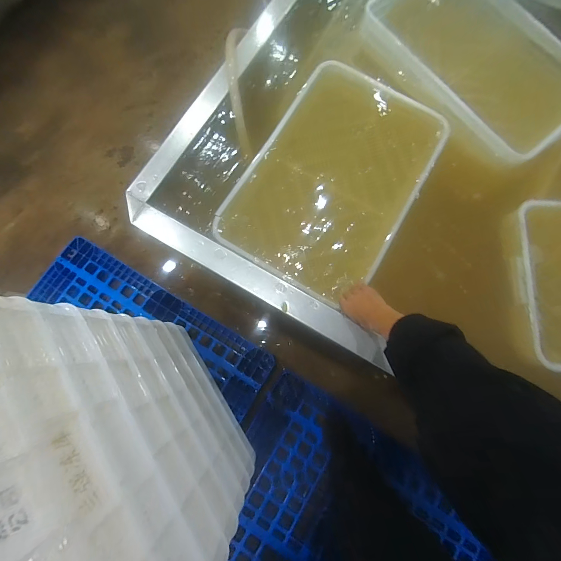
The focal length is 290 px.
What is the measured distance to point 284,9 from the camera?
2.841 feet

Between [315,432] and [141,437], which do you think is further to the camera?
[315,432]

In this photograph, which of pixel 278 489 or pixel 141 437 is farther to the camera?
pixel 278 489

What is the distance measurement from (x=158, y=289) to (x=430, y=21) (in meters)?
1.440

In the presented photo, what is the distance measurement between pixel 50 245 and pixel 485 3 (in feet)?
6.809

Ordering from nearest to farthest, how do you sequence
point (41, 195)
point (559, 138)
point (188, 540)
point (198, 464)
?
point (188, 540)
point (198, 464)
point (559, 138)
point (41, 195)

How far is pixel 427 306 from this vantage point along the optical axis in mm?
740

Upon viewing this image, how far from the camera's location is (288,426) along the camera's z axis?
3.651ft

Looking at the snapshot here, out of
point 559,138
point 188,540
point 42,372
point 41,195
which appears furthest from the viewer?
point 41,195

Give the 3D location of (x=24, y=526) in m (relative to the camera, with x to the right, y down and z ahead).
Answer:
(-0.261, 0.250, 0.310)

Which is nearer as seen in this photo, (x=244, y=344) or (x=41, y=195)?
(x=244, y=344)

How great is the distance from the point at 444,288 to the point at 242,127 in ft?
2.257

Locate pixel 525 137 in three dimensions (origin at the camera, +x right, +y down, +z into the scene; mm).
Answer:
(782, -456, 915)

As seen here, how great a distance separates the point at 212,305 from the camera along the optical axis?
145.9 centimetres

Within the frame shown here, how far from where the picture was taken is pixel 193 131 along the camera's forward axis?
78.1 cm

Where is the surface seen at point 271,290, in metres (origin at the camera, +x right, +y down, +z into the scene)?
(-0.020, 0.023, 0.678)

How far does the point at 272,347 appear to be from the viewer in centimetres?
142.8

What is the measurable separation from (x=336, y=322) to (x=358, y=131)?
21.73 inches

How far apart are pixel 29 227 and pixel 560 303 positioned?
2.233 meters

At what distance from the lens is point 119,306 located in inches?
49.13

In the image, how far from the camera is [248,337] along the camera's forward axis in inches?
57.15

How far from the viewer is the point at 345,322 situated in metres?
0.644

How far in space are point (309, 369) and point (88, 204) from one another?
1.468 m
